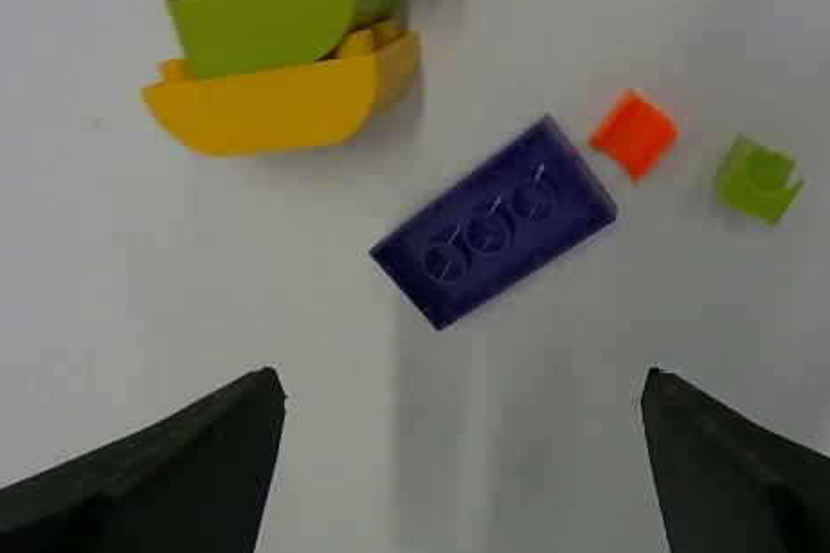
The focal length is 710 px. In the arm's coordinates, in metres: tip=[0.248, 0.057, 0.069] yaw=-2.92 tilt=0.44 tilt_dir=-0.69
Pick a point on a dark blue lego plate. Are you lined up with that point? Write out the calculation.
Dark blue lego plate: at (532, 204)
Where the gripper would land: (526, 268)
Gap right in the image ~ 0.001 m
Gap up in the image ~ 0.018 m
Image right, in the arm's axes = (cos(yaw), sin(yaw)) = (cos(-2.92), sin(-2.92)) = (-0.976, -0.220)
Image up, in the arm's axes = (-sin(yaw), cos(yaw)) = (0.220, -0.976)
Move = gap right * image right + gap up * image up = 0.001 * (-0.976, -0.220) + 0.018 * (0.220, -0.976) = (0.003, -0.018) m
Goal = tip + move = (0.248, 0.057) + (0.003, -0.018) = (0.251, 0.039) m
Distance to move = sqrt(0.003**2 + (-0.018)**2) = 0.018 m
Lined up (within 0.02 m)? 0.018 < 0.02, so yes
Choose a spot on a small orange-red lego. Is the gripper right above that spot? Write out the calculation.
Small orange-red lego: at (636, 134)
Where the gripper would land: (526, 268)
Gap right in the image ~ 0.026 m
Gap up in the image ~ 0.038 m
Image right, in the arm's axes = (cos(yaw), sin(yaw)) = (cos(-2.92), sin(-2.92)) = (-0.976, -0.220)
Image up, in the arm's axes = (-sin(yaw), cos(yaw)) = (0.220, -0.976)
Move = gap right * image right + gap up * image up = 0.026 * (-0.976, -0.220) + 0.038 * (0.220, -0.976) = (-0.017, -0.043) m
Goal = tip + move = (0.248, 0.057) + (-0.017, -0.043) = (0.231, 0.014) m
Distance to move = sqrt((-0.017)**2 + (-0.043)**2) = 0.046 m
Lined up (within 0.02 m)? 0.046 >= 0.02, so no
